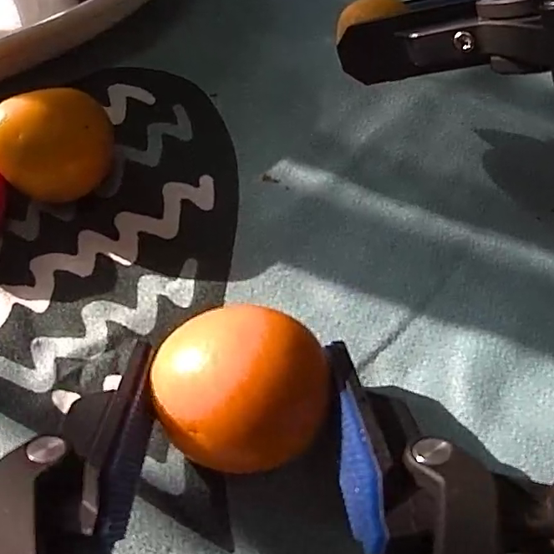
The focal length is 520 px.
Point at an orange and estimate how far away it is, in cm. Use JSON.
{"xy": [239, 380], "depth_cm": 9.7}
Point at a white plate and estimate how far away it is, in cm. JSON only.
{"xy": [17, 11], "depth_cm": 23.2}
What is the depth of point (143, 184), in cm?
17.1
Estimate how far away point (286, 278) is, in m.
0.15
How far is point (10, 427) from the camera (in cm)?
12.0
